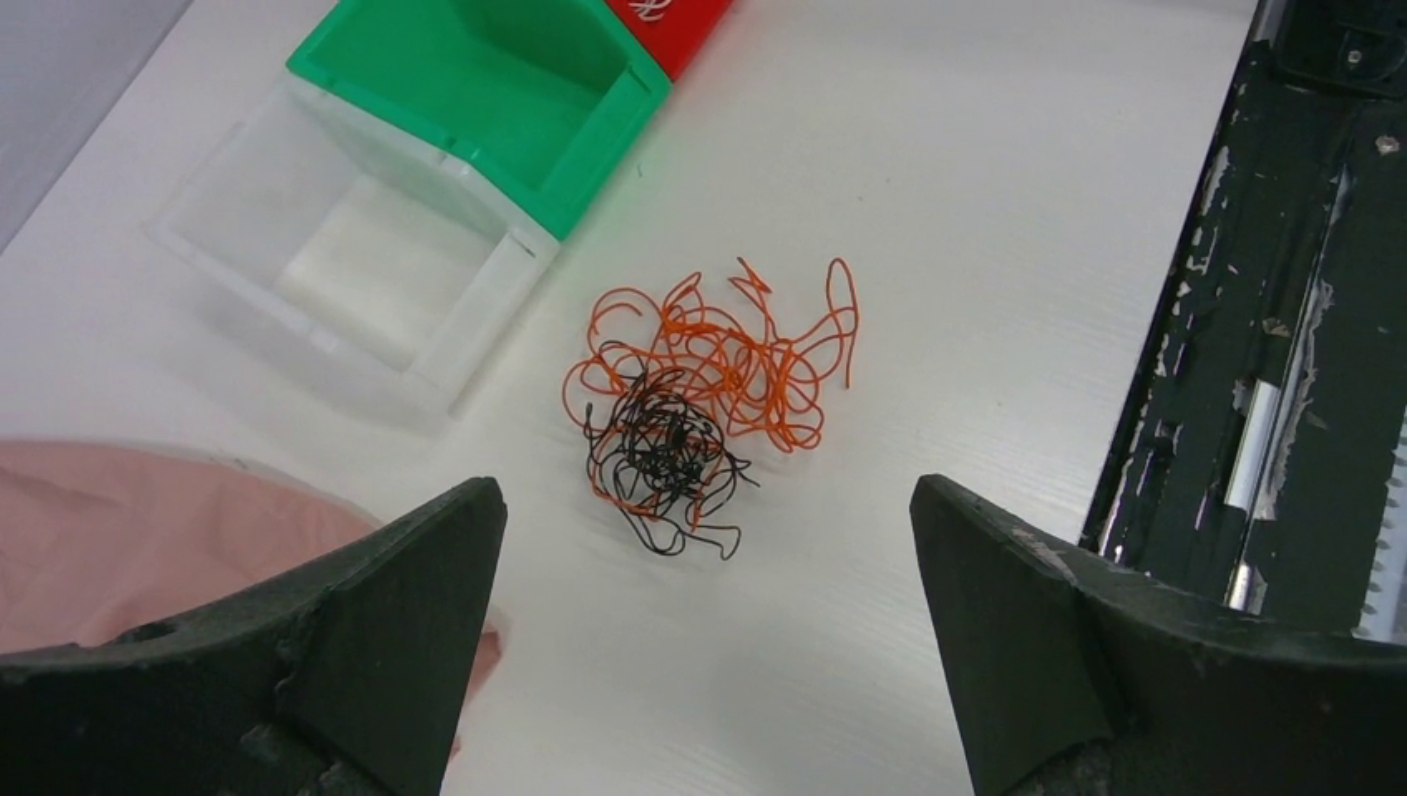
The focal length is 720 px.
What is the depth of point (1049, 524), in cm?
35.9
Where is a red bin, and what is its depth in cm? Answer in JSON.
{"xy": [666, 40], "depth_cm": 42.3}
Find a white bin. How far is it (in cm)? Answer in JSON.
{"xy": [374, 247], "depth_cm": 45.4}
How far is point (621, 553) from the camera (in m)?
0.380
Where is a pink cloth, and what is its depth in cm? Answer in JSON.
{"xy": [143, 531], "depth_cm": 37.4}
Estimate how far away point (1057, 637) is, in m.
0.086
